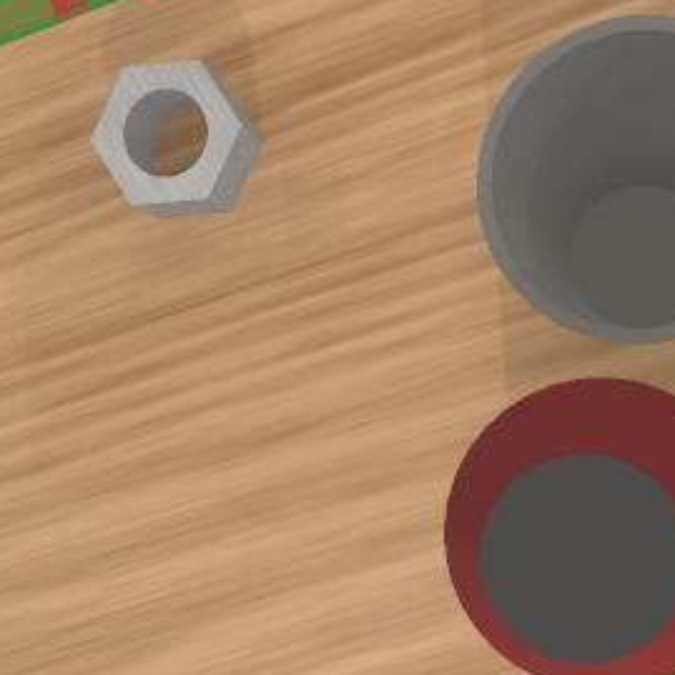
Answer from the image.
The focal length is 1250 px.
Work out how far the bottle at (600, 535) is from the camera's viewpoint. 17.2 centimeters
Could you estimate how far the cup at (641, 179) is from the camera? 34.2 centimeters
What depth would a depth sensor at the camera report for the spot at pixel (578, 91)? 27.5 centimeters
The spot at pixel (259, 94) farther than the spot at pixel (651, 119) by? 8.2 centimeters
